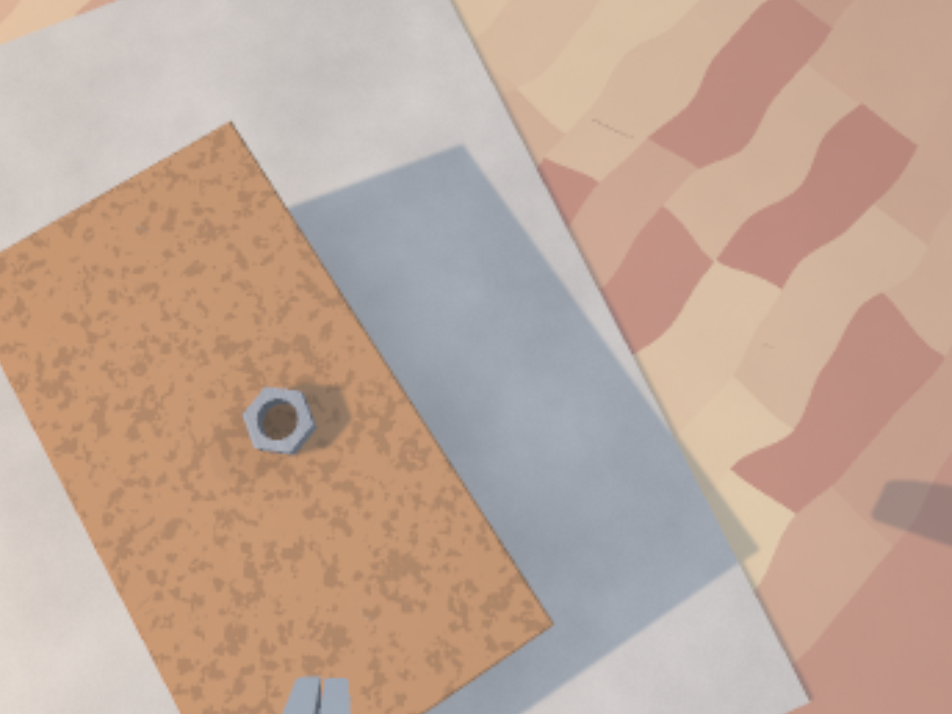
The separation between the fingertips and the box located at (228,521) measures 0.086 meters.
For the fingers to line up with the nut, the hand should shift 0.024 meters to the left.
Ignoring sideways offset, the nut is ahead of the fingertips along the approach axis by 0.087 meters.
The off-center distance of point (452,134) from the gripper centerline is 0.033 meters to the right.
